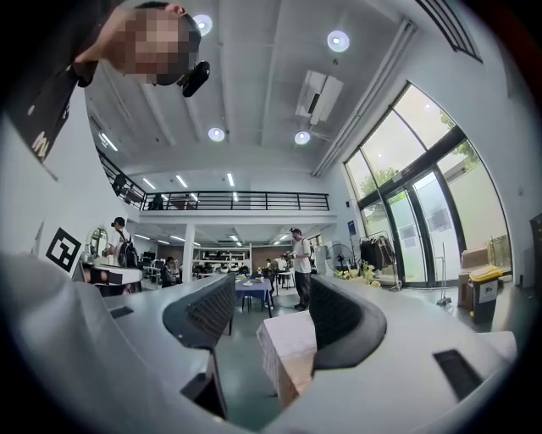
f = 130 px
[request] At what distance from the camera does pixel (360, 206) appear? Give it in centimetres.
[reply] Roughly 368 cm from the viewpoint.
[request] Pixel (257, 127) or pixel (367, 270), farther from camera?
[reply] The more distant is pixel (257, 127).
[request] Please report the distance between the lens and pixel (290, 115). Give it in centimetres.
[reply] Looks like 398 cm.
